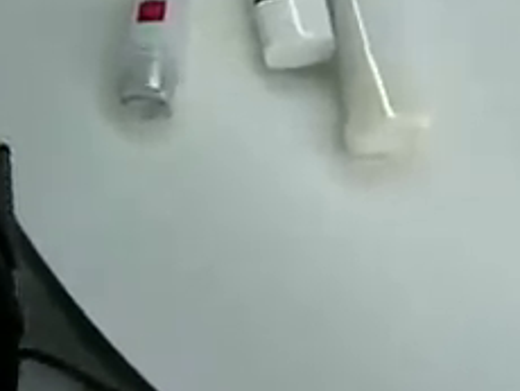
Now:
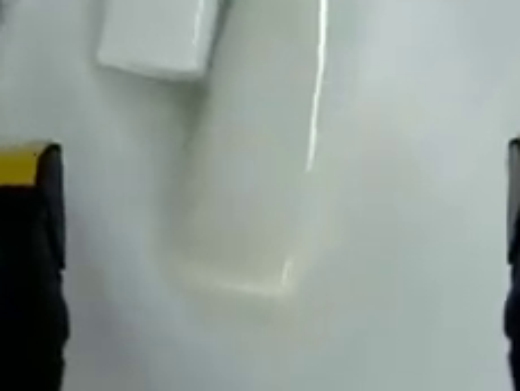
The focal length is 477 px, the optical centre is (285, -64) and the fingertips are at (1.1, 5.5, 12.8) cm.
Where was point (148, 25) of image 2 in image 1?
[300, 25]
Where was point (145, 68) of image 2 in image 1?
[303, 48]
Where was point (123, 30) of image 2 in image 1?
[283, 31]
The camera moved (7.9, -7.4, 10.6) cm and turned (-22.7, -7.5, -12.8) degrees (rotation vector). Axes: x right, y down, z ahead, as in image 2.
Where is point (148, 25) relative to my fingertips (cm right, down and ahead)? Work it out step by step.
Match in image 1: (300, 25)
Lens distortion: small
Without the rotation = (300, 25) rotated by (22.7, 7.5, 12.8) degrees = (365, -157)
Disparity in x = 365 - 148 = 217 px
Pixels from centre = 365 - 285 = 80 px
Depth = (focal length * move right - pixels from centre * move ahead) / disparity = (477 * 7.9 - 80 * 10.6) / 217 = (3768.3 - 848) / 217 = 2920.3 / 217 = 13.5 cm
Right of the camera ~ -4.0 cm
Down from the camera ~ 2.7 cm
From the fingertips = (right, down, depth) - fingertips = (-4.0, 2.7, 13.5) - (1.1, 5.5, 12.8) = (-5.1, -2.8, 0.7) cm
Would closing now pinch that exact spot? no
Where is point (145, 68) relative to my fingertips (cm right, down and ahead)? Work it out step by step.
Match in image 1: (303, 48)
Lens distortion: large, but it has little effect on this depth
Without the rotation = (303, 48) rotated by (22.7, 7.5, 12.8) degrees = (362, -134)
Disparity in x = 362 - 145 = 217 px
Pixels from centre = 362 - 285 = 77 px
Depth = (focal length * move right - pixels from centre * move ahead) / disparity = (477 * 7.9 - 77 * 10.6) / 217 = (3768.3 - 816.2) / 217 = 2952.1 / 217 = 13.6 cm
Right of the camera ~ -4.2 cm
Down from the camera ~ 4.0 cm
From the fingertips = (right, down, depth) - fingertips = (-4.2, 4.0, 13.6) - (1.1, 5.5, 12.8) = (-5.3, -1.5, 0.8) cm
Would closing now pinch that exact spot? no
